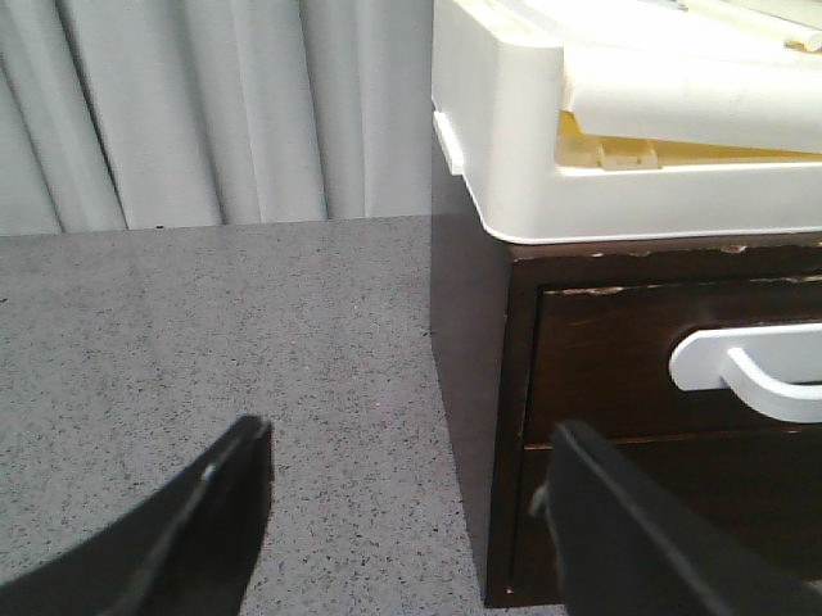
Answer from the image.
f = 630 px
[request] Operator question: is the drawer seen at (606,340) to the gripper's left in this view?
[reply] No.
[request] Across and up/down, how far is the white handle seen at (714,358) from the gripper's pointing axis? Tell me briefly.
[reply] You'd move 12.5cm to the right and 4.8cm down.
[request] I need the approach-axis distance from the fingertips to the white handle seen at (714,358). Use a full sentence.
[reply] The along-axis distance from the fingertips to the white handle seen at (714,358) works out to 13.3cm.
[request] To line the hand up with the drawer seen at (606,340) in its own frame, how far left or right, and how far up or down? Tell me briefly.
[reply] It's 8.1cm to the right and 4.0cm down.
